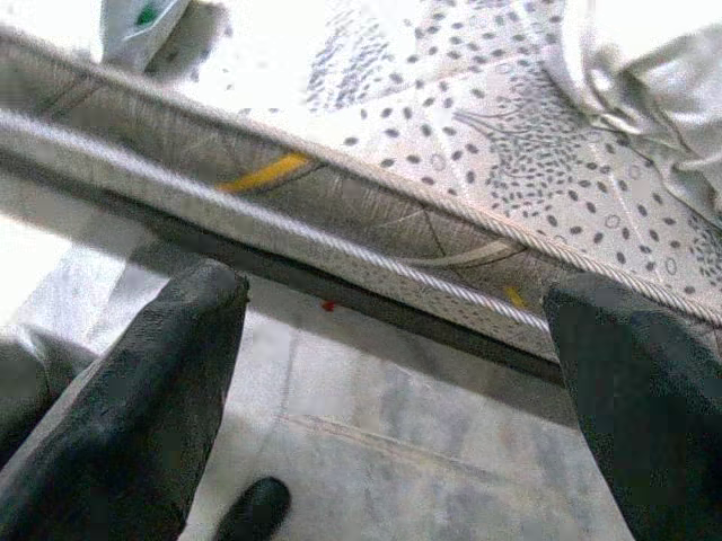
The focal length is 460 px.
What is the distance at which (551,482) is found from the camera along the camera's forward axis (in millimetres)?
702

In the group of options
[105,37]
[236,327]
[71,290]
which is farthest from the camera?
[71,290]

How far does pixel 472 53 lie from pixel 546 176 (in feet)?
0.329

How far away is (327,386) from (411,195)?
44.9 centimetres

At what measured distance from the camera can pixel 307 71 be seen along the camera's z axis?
11.93 inches

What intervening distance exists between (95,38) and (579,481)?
2.649 feet

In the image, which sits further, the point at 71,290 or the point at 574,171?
the point at 71,290

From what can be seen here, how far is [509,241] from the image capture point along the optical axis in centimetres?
30.3

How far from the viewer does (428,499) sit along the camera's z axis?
0.673 metres

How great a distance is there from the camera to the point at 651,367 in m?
0.067

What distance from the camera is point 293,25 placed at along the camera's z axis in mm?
308

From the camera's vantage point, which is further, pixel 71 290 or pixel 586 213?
pixel 71 290

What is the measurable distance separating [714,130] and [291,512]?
0.641 metres

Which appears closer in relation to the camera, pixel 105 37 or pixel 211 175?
pixel 105 37

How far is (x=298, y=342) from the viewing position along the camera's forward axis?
0.686m

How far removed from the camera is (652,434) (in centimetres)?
6.8

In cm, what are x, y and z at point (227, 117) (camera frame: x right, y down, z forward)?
(-8.2, -9.5, 29.3)

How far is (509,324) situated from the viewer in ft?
1.276

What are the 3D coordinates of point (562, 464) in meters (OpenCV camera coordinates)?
(0.316, 0.303, 0.708)

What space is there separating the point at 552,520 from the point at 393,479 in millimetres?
254

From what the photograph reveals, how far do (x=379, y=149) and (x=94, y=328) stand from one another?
547 millimetres

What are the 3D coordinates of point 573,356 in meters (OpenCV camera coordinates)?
(0.043, 0.018, 0.092)

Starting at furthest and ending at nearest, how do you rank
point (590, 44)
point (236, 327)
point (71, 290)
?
point (71, 290), point (590, 44), point (236, 327)
